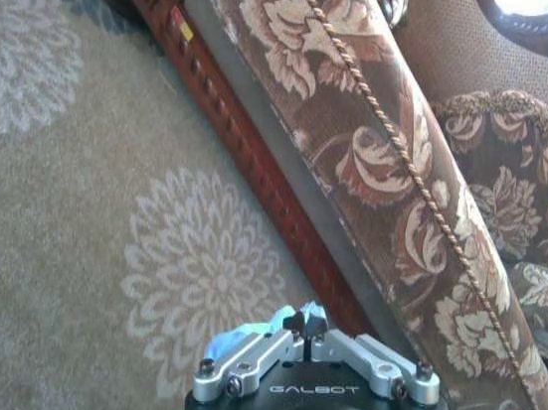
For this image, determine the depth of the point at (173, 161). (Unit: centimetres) 74.4 cm
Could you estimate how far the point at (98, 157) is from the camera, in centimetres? 61.8 cm
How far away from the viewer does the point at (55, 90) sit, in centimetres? 60.2 cm
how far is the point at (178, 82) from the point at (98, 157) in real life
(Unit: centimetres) 29.2 cm
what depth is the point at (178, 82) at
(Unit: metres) 0.843 m
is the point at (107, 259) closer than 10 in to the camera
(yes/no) No
